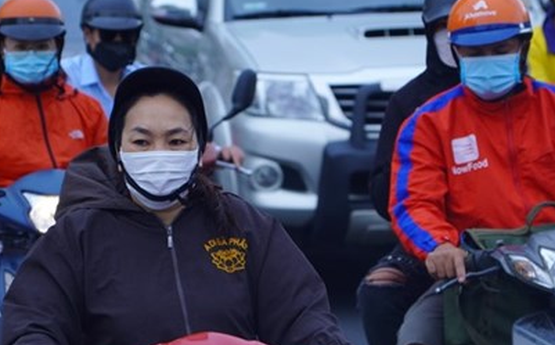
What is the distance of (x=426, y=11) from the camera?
22.2 ft

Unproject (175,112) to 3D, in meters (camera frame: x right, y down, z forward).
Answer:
(-0.23, -0.14, 4.73)

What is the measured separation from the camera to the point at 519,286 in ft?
17.6

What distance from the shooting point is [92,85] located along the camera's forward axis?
8.40 metres

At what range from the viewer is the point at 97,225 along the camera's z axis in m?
4.73

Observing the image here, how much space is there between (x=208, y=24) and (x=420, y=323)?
20.5 feet

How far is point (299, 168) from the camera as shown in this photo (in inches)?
424

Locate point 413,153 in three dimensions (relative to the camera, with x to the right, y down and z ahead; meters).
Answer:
(0.38, -0.05, 5.90)

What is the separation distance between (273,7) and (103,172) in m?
6.97

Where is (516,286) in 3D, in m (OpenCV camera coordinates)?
(0.62, 0.29, 5.36)

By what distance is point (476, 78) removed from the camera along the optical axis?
5.84 m

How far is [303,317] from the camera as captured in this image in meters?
4.70

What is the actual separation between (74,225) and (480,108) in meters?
1.59

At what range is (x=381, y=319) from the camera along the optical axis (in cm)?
618

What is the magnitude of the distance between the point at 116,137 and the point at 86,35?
377cm

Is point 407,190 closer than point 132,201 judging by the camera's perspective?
No

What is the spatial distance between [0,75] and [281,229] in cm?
241

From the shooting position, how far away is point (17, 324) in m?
4.58

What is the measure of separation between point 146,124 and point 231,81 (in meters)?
6.43

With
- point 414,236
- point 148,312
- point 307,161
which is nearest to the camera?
point 148,312

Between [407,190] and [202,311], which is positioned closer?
[202,311]

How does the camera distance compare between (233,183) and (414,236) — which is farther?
(233,183)

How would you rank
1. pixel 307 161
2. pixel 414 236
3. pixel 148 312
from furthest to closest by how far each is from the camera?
pixel 307 161, pixel 414 236, pixel 148 312
